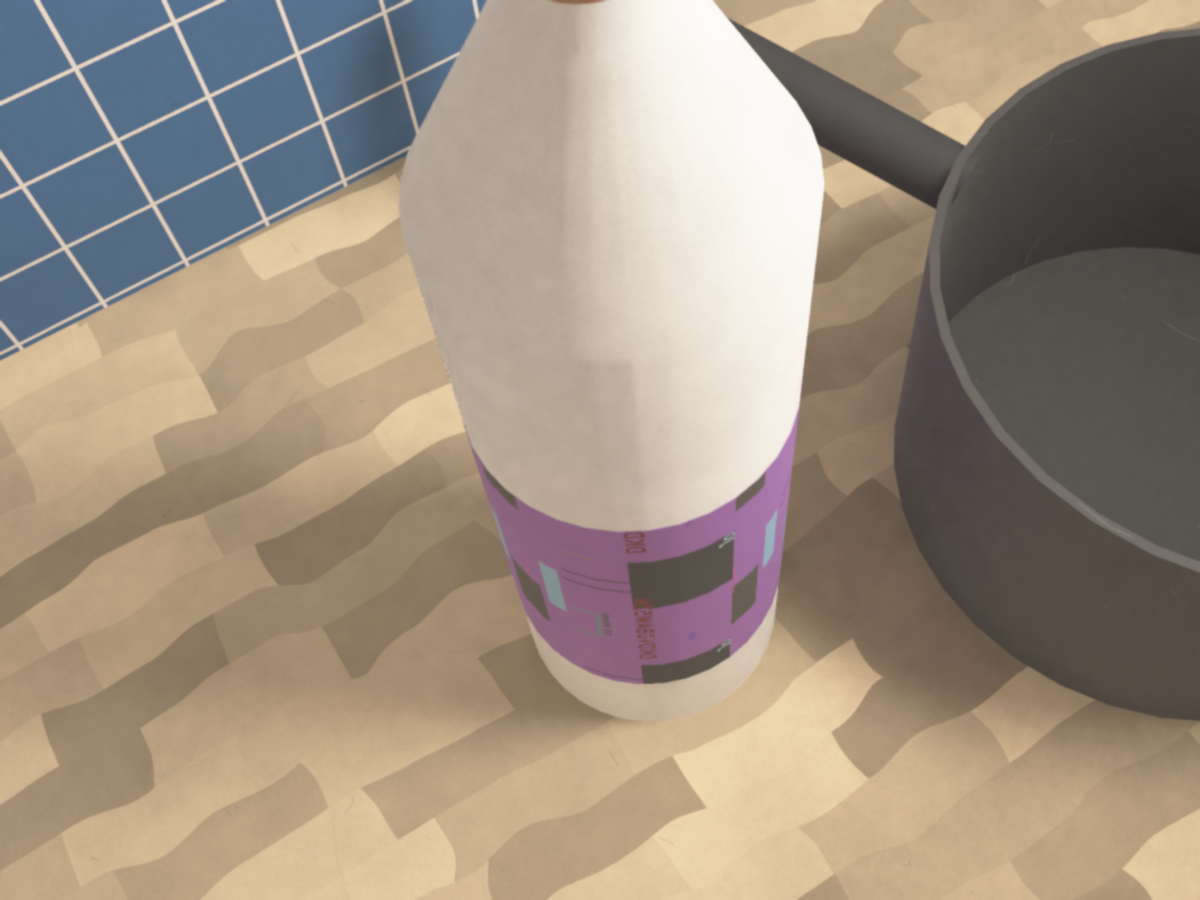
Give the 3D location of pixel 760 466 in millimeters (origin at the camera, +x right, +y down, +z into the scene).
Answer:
(39, 4, 329)

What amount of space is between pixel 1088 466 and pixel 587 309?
0.301m

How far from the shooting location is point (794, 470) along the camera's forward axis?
0.507 metres

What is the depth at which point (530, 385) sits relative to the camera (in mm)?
276

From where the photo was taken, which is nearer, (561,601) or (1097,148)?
(561,601)

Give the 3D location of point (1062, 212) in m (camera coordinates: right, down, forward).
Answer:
(0.174, -0.089, 0.513)

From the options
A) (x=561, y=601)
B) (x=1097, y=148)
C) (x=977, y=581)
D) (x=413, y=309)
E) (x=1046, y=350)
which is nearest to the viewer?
(x=561, y=601)

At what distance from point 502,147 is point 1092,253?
1.192 ft

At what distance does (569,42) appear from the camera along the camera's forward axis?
227mm

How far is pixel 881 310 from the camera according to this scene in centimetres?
53.7

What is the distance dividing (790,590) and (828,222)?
0.164 metres

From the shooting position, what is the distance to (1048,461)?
497 millimetres

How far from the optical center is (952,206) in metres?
0.434

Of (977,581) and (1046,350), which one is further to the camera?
(1046,350)

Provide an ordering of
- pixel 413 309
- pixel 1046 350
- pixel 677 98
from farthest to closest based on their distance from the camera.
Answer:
pixel 413 309 → pixel 1046 350 → pixel 677 98

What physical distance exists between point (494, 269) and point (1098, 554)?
208 millimetres

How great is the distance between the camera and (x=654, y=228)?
24.7cm

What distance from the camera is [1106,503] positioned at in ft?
1.599

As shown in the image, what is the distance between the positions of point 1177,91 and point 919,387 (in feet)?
0.465

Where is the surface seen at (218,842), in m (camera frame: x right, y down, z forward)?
(-0.128, 0.131, 0.457)

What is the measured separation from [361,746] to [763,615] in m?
0.147

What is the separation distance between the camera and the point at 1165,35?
1.455 ft
